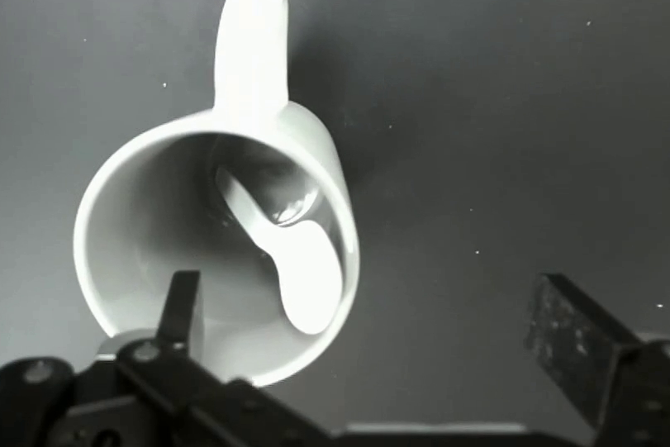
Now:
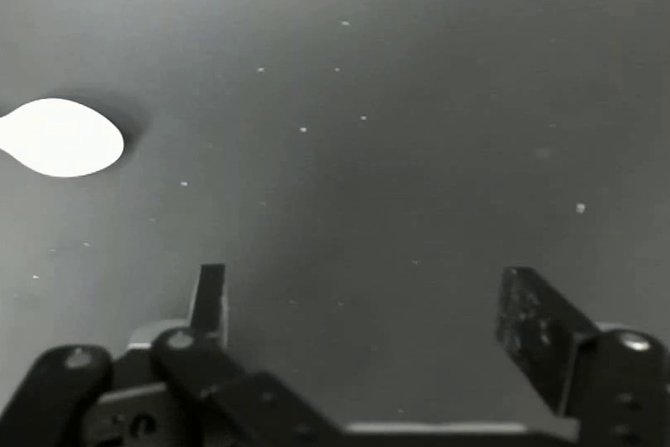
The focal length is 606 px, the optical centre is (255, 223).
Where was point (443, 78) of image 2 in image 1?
out of view
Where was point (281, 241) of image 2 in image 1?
out of view
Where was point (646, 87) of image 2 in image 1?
out of view
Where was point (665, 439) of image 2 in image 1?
on the gripper
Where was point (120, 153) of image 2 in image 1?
out of view
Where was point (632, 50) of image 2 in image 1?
out of view
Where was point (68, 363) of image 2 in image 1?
on the gripper
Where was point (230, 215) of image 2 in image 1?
out of view
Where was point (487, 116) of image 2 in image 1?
out of view
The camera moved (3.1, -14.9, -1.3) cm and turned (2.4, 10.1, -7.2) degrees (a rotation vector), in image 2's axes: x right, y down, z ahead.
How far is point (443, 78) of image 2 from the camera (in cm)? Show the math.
Same point in image 1: out of view, so can't triangulate
Depth by eye ≈ 25.7 cm
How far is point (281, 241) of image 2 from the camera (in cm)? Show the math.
Same point in image 1: out of view, so can't triangulate
Depth by eye ≈ 27.6 cm
